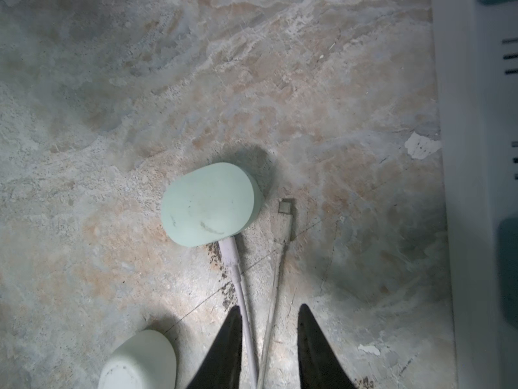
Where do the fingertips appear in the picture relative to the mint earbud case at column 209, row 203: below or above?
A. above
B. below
B.
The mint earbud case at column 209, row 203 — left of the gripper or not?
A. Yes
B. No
A.
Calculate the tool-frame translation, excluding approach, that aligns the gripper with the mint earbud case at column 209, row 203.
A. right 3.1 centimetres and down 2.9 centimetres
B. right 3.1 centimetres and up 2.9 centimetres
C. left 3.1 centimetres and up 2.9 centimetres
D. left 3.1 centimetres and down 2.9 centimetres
C.
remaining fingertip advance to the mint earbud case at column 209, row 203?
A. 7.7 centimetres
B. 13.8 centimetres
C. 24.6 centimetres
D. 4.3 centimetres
D.
